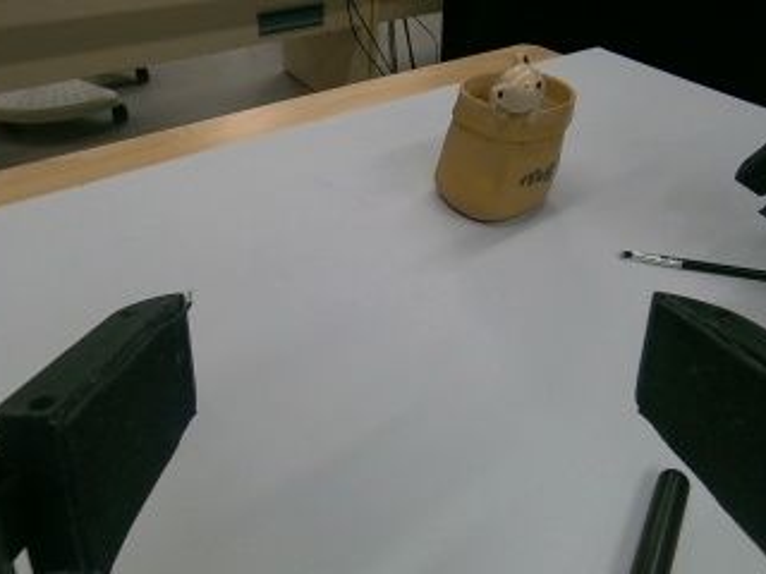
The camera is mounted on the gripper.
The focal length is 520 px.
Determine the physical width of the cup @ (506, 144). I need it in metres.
About 0.075 m.
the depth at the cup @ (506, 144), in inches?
About 12.5 in.
